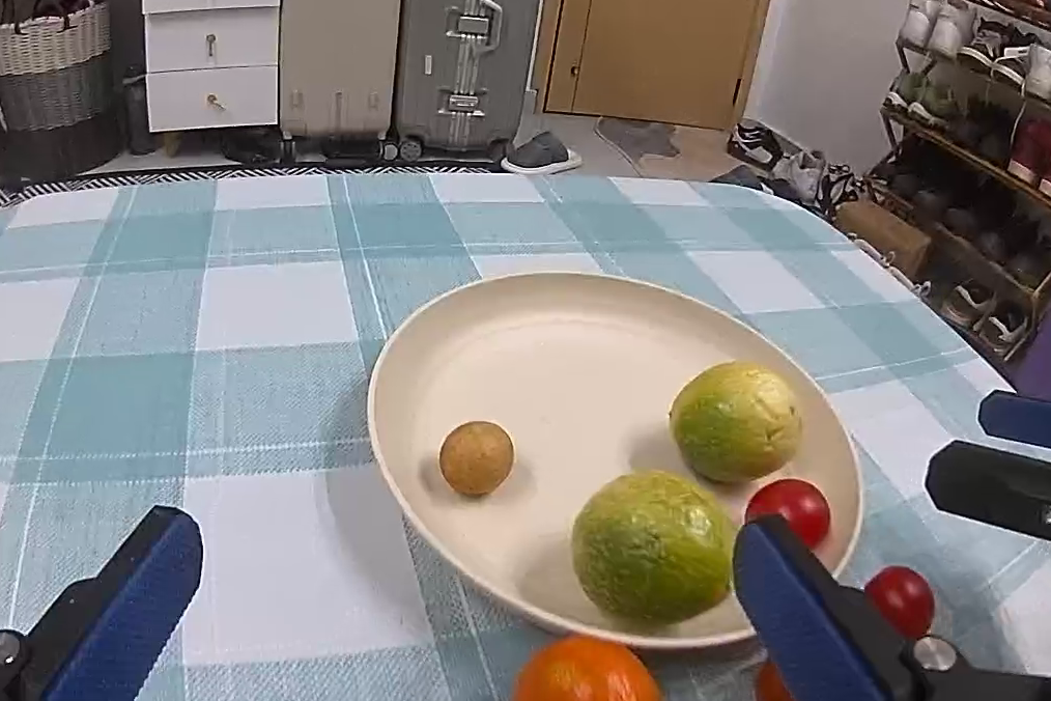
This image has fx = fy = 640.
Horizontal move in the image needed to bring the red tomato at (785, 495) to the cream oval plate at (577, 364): left.
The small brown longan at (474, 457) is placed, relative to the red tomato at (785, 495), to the left in this shot.
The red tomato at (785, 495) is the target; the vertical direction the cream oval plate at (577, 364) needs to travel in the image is down.
